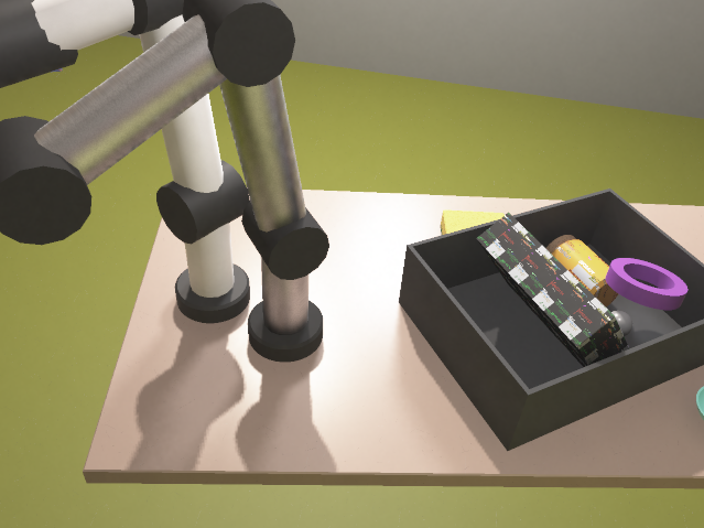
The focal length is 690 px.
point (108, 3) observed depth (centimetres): 74
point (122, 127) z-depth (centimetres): 64
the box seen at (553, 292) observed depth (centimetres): 92
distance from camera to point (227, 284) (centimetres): 103
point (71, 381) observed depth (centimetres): 188
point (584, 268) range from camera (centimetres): 107
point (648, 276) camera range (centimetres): 105
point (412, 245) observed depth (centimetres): 101
